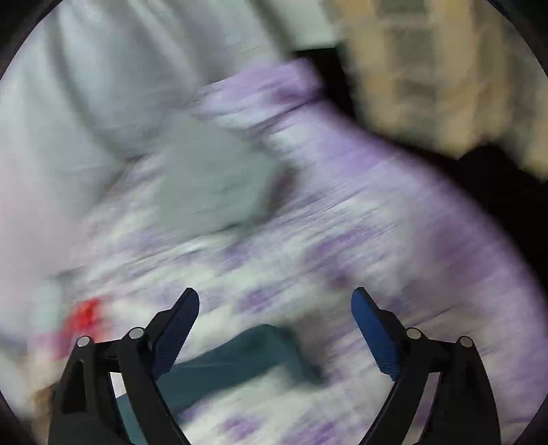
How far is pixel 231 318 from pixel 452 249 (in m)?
0.285

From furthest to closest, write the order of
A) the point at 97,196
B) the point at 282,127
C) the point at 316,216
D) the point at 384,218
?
the point at 97,196
the point at 282,127
the point at 316,216
the point at 384,218

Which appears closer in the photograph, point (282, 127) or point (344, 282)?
point (344, 282)

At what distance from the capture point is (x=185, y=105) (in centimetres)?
34.5

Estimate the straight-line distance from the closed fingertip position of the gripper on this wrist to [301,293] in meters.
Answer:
0.119

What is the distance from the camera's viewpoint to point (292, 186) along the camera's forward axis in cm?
33.2

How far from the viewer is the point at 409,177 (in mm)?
220

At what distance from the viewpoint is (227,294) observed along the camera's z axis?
279 millimetres

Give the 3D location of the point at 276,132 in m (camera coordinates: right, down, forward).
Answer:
(0.001, -0.165, 0.328)

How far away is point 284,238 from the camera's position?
0.948 ft

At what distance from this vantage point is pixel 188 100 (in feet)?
1.115

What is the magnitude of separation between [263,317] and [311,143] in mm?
262

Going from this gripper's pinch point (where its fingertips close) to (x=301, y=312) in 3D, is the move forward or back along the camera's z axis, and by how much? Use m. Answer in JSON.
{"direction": "forward", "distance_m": 0.097}

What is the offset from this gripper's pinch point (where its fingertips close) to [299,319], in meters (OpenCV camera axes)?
(0.026, 0.063, 0.093)

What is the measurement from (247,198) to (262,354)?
0.199m

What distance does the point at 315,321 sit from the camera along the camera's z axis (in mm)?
213

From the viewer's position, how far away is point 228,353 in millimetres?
227

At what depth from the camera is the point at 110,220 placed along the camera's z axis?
0.395 meters

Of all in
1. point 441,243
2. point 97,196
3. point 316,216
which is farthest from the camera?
point 97,196

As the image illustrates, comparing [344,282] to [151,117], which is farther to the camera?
[151,117]

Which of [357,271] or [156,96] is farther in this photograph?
[156,96]

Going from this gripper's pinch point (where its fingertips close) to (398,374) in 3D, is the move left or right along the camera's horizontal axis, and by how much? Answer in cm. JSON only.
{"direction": "right", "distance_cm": 4.1}

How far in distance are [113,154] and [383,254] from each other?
52.5 cm

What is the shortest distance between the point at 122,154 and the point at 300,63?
0.406m

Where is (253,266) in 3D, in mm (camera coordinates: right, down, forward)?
(-29, 48, 287)

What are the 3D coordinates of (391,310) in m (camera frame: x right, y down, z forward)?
(0.120, 0.081, 0.182)

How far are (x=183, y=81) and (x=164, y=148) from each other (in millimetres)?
145
